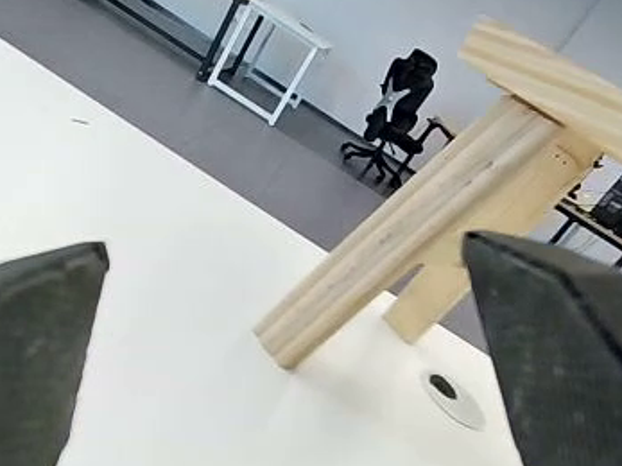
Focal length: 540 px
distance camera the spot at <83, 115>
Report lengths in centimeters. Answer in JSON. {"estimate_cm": 51.6}
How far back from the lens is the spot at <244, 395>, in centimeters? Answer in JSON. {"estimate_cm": 31.8}
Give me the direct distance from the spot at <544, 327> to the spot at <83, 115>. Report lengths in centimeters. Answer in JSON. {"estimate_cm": 52.6}
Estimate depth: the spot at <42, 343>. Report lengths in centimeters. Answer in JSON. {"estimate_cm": 7.2}
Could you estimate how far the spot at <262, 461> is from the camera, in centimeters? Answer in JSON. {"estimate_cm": 28.1}
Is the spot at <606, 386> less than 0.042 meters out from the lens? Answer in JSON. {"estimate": false}
